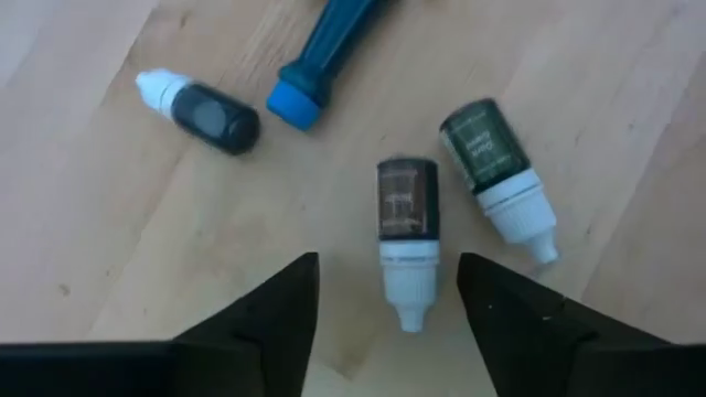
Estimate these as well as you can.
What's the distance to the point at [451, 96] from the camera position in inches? Estimated at 4.8 inches.
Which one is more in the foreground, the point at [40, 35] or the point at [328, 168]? The point at [328, 168] is closer.
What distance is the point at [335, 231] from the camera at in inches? The depth is 4.8 inches.
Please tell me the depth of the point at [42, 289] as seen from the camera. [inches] Maybe 5.6 inches.
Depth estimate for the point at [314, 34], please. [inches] It's about 4.6 inches away.
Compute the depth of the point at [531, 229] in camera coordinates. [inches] The point at [531, 229] sits about 4.0 inches away.
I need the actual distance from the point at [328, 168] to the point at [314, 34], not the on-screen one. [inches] Roughly 1.7 inches in a straight line.
